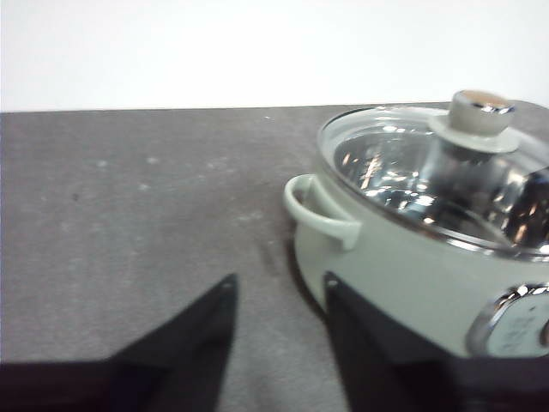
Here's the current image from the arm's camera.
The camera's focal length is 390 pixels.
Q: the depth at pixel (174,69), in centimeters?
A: 68.2 cm.
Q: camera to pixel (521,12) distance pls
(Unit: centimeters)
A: 83.7 cm.
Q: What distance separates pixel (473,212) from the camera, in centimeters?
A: 41.9 cm.
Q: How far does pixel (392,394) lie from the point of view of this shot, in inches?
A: 3.0 in.
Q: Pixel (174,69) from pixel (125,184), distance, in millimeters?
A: 279 mm.
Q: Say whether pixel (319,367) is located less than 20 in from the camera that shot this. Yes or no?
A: Yes.
